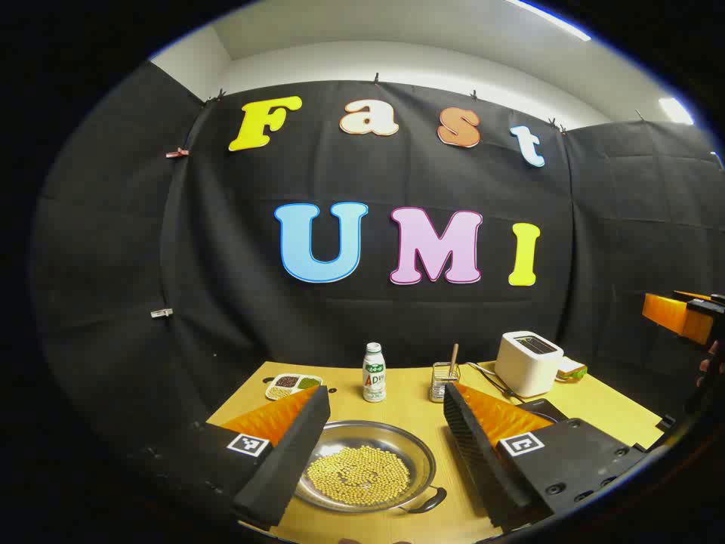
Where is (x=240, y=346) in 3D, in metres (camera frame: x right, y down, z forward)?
(-0.487, 0.325, 0.826)

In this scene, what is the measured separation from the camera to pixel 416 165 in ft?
2.752

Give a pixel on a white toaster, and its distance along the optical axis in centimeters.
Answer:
[529,363], 48.6 centimeters

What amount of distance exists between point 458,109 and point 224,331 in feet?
4.818

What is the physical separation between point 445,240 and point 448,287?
0.199 metres

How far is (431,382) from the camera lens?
638 millimetres

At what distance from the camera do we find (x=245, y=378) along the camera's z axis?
815mm

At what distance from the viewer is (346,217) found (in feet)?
2.768

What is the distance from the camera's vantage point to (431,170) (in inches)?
32.99

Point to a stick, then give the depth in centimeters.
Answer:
(455, 354), 63.1 centimeters

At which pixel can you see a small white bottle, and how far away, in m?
(374, 372), 0.583 m

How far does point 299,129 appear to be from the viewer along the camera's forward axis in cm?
82.1

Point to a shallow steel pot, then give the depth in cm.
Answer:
[387, 441], 39.8 cm

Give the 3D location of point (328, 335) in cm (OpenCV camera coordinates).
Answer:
(-12.9, 26.1, 85.5)

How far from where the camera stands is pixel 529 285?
861 mm

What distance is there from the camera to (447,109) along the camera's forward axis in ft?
2.644

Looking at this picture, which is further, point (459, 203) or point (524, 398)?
point (459, 203)

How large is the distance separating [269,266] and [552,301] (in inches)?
48.67

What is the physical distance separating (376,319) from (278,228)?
52.0 centimetres

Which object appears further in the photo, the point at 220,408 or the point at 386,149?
the point at 386,149
